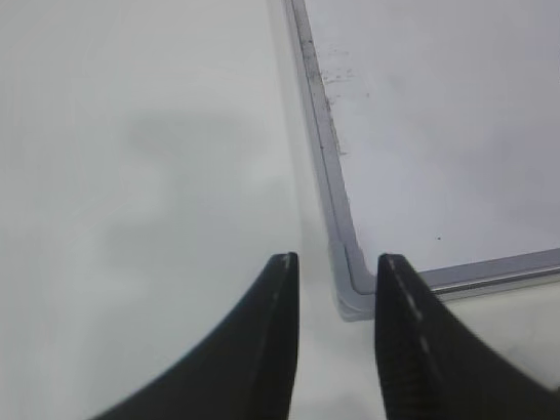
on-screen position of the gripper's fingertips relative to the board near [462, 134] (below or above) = Below
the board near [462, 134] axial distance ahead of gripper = 24.3 cm
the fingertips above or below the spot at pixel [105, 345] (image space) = Above
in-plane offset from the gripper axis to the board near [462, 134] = Right 9.2 cm, down 4.1 cm
